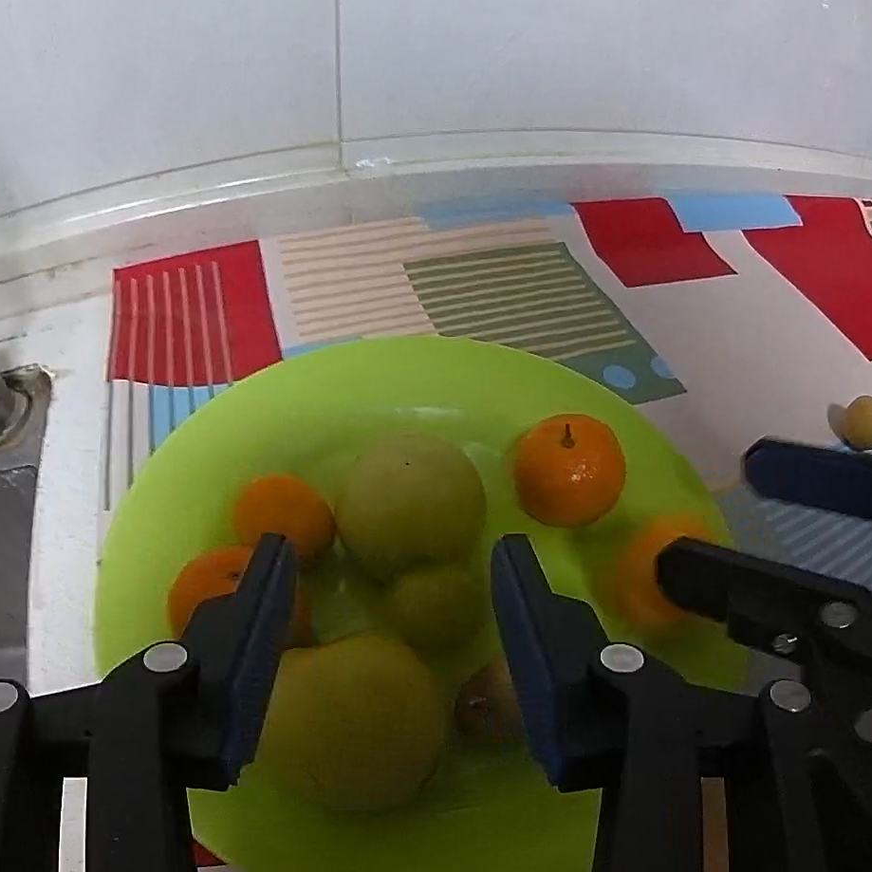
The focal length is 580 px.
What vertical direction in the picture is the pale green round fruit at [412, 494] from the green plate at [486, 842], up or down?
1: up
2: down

1

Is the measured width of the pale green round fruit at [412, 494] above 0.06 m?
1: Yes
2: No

2

